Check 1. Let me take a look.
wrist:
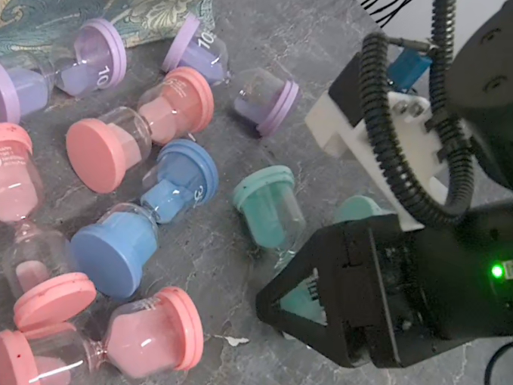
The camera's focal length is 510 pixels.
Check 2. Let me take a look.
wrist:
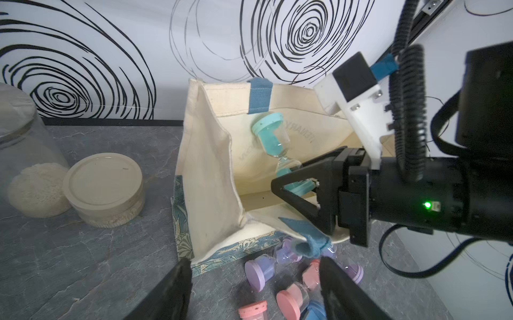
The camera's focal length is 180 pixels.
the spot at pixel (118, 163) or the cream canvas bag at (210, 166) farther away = the spot at pixel (118, 163)
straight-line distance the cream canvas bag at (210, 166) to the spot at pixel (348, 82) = 0.132 m
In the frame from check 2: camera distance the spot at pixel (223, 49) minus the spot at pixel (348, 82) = 0.223 m
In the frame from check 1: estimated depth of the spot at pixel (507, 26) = 0.197 m
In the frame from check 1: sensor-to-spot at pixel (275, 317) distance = 0.316 m
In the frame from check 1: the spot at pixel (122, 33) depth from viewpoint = 0.376 m
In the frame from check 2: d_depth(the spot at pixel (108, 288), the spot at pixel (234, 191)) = 0.114 m
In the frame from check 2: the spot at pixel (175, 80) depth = 0.379 m
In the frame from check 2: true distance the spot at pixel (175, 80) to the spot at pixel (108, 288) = 0.347 m
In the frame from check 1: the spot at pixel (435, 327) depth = 0.258 m
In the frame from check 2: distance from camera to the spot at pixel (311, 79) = 0.527 m
